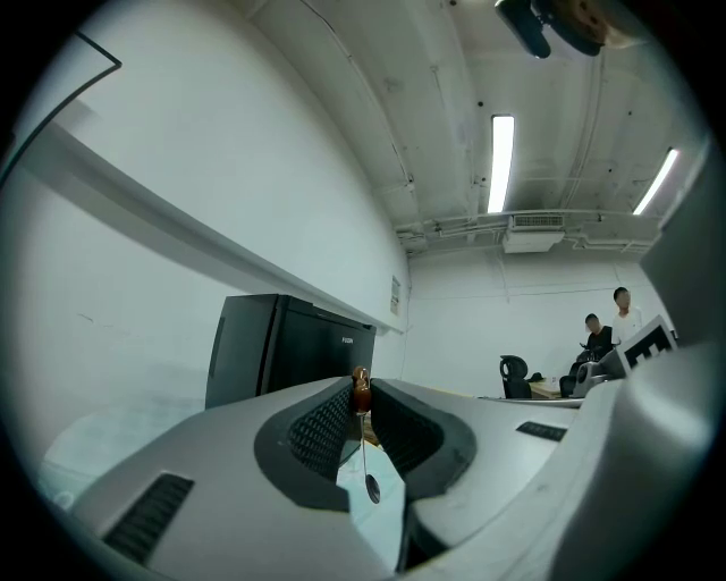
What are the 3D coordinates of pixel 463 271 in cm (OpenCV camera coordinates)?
(189.1, -35.6, 294.8)

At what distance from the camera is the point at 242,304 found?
0.406 meters

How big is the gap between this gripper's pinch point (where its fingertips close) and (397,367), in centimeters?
295.9

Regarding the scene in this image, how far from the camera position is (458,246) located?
3.048 m

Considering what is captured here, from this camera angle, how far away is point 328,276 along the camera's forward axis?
1.214 metres

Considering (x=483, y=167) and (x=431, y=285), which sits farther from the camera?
(x=431, y=285)

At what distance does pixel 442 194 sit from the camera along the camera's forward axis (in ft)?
7.287

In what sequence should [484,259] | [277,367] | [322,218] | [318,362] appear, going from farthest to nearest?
1. [484,259]
2. [322,218]
3. [318,362]
4. [277,367]

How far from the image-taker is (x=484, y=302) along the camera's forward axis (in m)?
2.602

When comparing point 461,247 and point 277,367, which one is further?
point 461,247

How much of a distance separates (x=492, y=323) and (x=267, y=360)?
10.521 feet

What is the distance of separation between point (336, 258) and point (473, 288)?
2.643 metres

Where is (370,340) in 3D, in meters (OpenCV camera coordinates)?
(0.027, 0.179, 0.592)

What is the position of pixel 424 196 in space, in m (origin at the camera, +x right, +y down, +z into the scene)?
(0.939, -1.426, 2.329)

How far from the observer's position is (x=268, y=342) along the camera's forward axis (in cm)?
29.7

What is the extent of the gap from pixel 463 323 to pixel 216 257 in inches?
126.78

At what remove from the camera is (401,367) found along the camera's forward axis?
2845 mm

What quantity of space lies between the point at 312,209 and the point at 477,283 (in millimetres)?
2966

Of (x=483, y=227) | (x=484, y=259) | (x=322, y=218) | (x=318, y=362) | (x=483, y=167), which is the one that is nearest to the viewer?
(x=318, y=362)

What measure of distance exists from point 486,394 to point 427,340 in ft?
4.343

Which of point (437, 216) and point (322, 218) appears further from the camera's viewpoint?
point (437, 216)

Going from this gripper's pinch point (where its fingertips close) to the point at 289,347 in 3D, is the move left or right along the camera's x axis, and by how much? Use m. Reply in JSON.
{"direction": "left", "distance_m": 0.150}

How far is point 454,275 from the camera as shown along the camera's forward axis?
3.009 meters

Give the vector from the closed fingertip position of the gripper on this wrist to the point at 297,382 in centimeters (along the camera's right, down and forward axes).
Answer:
(-14.1, 13.6, 20.5)

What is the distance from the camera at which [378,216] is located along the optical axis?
2167 mm

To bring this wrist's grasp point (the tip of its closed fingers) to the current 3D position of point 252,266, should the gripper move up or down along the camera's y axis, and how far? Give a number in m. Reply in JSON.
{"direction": "up", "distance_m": 0.189}

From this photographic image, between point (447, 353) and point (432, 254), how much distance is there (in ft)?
6.350
